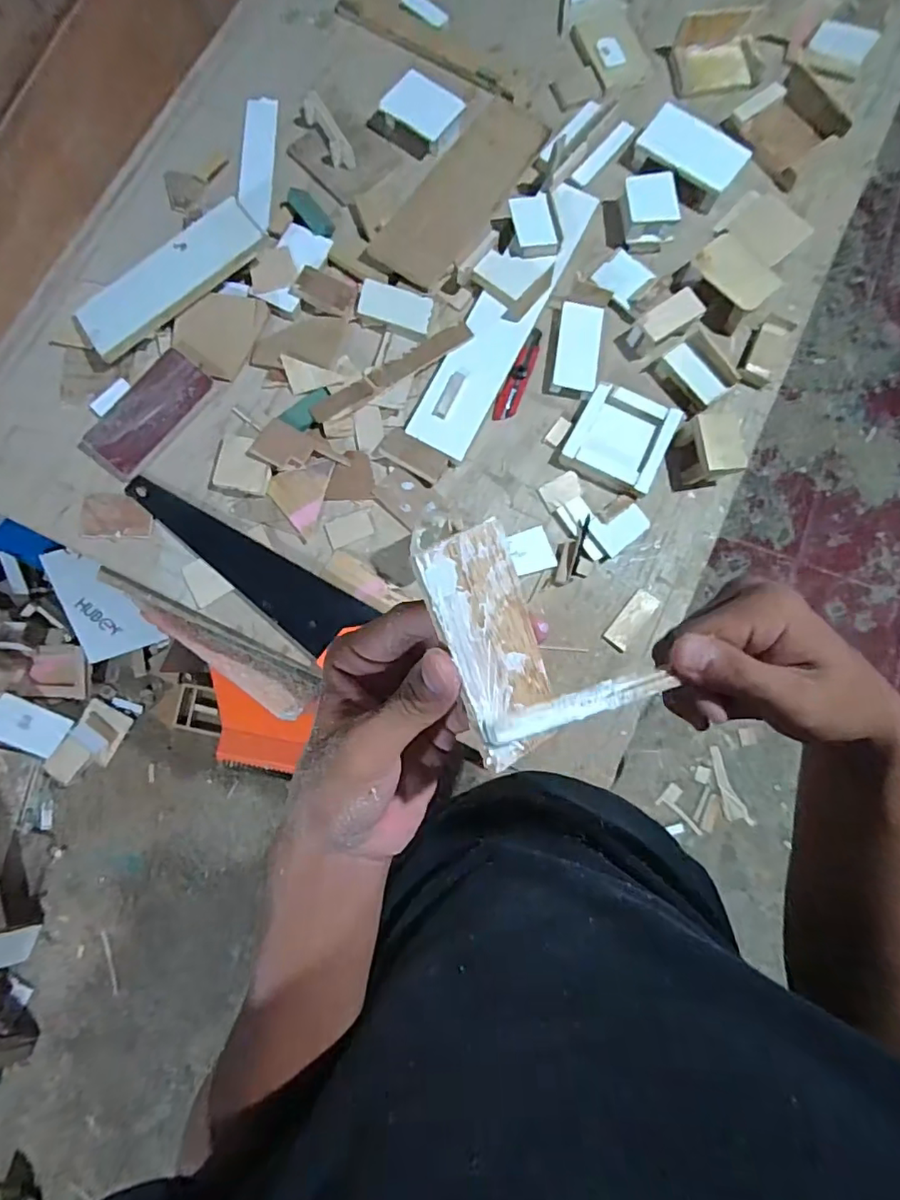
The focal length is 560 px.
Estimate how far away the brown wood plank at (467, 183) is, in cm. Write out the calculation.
Endpoints: (530, 113), (395, 277)
Actual span ≈ 34.3 cm
Apparent span = √((530 − 395)² + (277 − 113)²) = 212 px
Distance from the camera = focal length × actual span ÷ apparent span = 560 × 34.3 ÷ 212 = 90.6 cm
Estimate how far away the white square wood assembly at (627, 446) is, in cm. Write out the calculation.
Endpoints: (639, 394), (599, 484)
Actual span ≈ 14.7 cm
Apparent span = √((639 − 599)² + (484 − 394)²) = 98 px
Distance from the camera = focal length × actual span ÷ apparent span = 560 × 14.7 ÷ 98 = 84.0 cm
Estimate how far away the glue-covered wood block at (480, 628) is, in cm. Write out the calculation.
Endpoints: (434, 516), (514, 764)
Actual span ≈ 10.1 cm
Apparent span = √((514 − 434)² + (764 − 516)²) = 261 px
Distance from the camera = focal length × actual span ÷ apparent span = 560 × 10.1 ÷ 261 = 21.7 cm
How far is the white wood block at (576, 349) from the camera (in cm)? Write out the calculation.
Endpoints: (583, 304), (572, 394)
Actual span ≈ 14.1 cm
Apparent span = √((583 − 572)² + (394 − 304)²) = 91 px
Distance from the camera = focal length × actual span ÷ apparent span = 560 × 14.1 ÷ 91 = 86.8 cm
